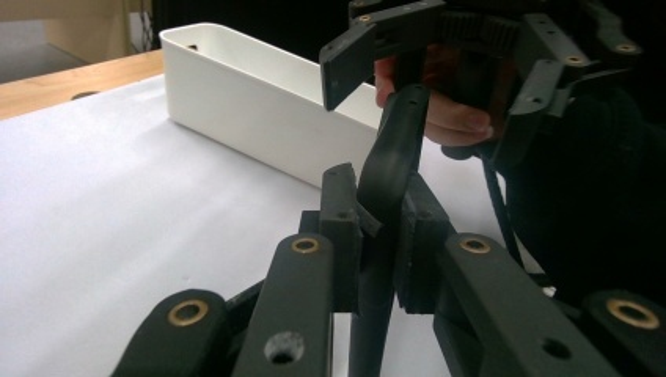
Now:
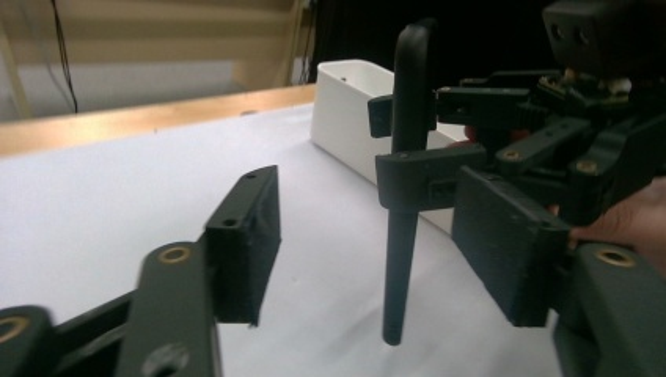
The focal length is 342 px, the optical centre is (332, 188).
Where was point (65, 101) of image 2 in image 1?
out of view
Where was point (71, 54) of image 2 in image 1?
out of view
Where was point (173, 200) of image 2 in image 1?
[2, 224]
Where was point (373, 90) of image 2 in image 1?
[229, 56]
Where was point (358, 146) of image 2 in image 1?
[225, 120]
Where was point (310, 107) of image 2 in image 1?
[160, 80]
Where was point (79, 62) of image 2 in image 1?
out of view
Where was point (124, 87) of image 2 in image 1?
out of view
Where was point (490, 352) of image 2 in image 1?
hidden
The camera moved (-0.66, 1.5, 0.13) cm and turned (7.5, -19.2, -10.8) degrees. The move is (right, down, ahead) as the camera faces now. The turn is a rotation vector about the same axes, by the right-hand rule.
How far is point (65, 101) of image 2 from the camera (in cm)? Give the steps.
Match in image 1: out of view, so can't triangulate
Depth ≈ 127.5 cm
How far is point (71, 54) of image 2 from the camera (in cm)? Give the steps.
Match in image 1: out of view, so can't triangulate
Depth ≈ 118.8 cm
